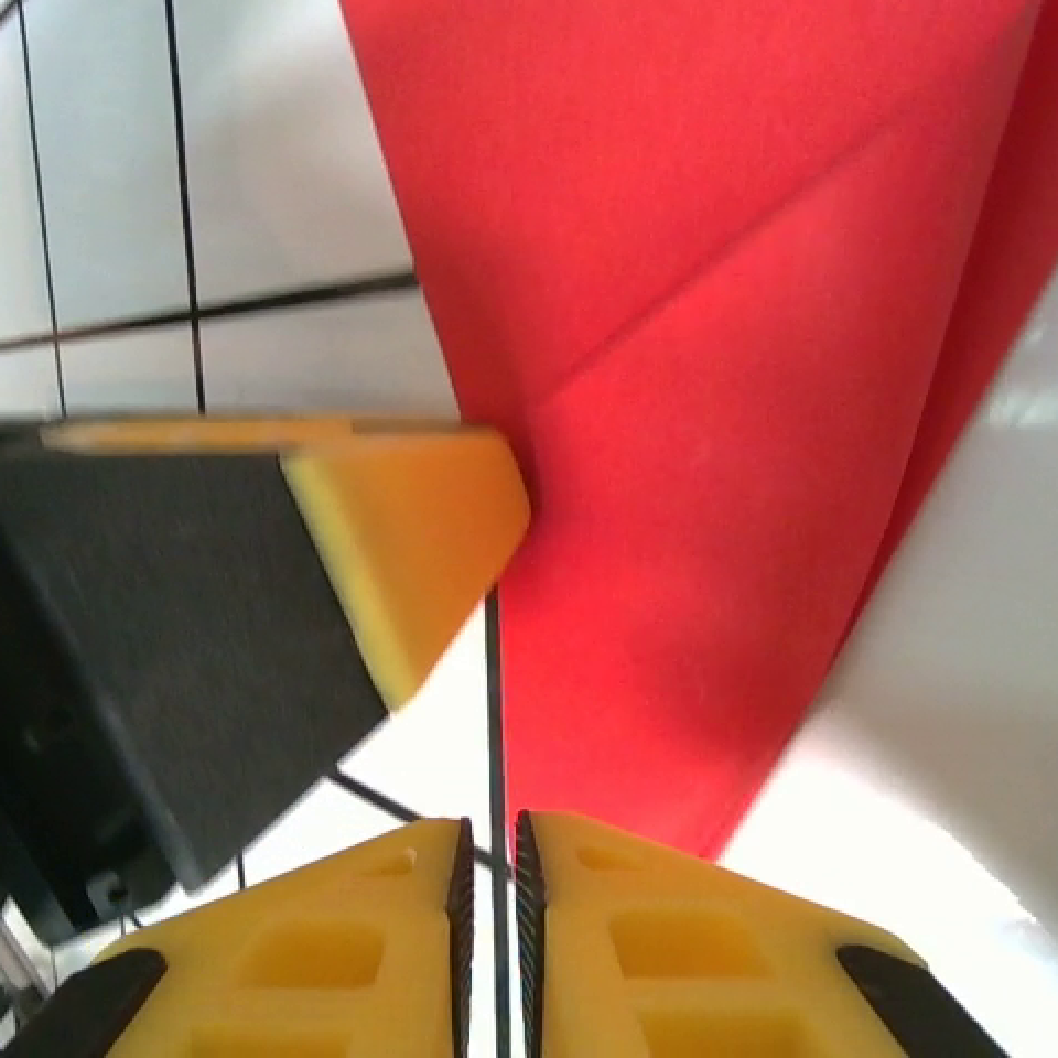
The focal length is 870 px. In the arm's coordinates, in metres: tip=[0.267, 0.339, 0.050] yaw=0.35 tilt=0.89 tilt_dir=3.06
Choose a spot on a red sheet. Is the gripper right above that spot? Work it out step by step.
Red sheet: at (739, 247)
Spot straight below the gripper: (697, 766)
Error right in the picture ≈ 0.006 m
Error up in the picture ≈ 0.066 m
Picture right, in the arm's axes = (cos(yaw), sin(yaw)) = (cos(0.35), sin(0.35)) = (0.939, 0.343)
Picture up, in the arm's axes = (-sin(yaw), cos(yaw)) = (-0.343, 0.939)
Move = error right * picture right + error up * picture up = 0.006 * (0.939, 0.343) + 0.066 * (-0.343, 0.939) = (-0.017, 0.064) m
New position = tip + move = (0.267, 0.339) + (-0.017, 0.064) = (0.250, 0.403) m
Length of the move = sqrt((-0.017)^2 + 0.064^2) = 0.066 m
Lined up (within 0.02 m)? 0.066 >= 0.02, so no
